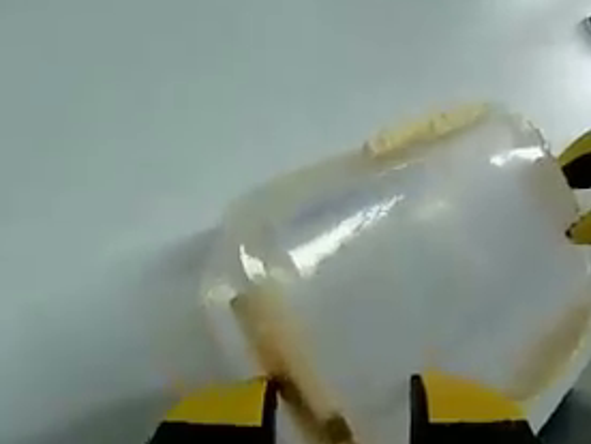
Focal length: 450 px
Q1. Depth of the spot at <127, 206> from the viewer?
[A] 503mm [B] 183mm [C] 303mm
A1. [B] 183mm

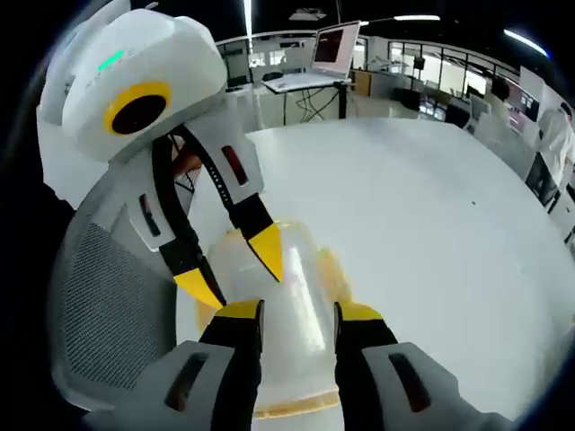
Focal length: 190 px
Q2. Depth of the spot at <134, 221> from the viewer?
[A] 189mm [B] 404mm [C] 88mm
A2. [C] 88mm

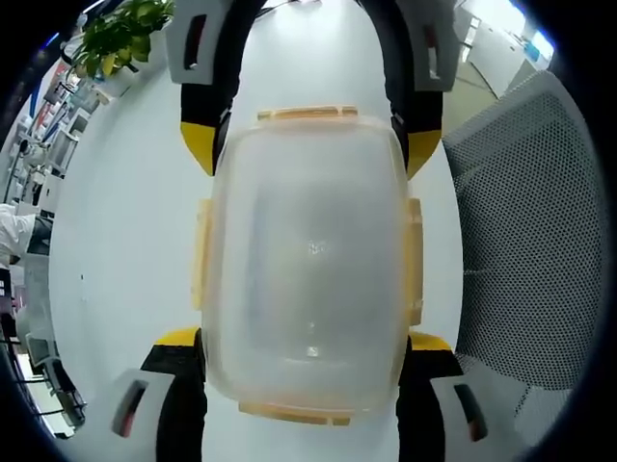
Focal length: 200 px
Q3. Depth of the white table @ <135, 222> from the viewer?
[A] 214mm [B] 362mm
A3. [A] 214mm

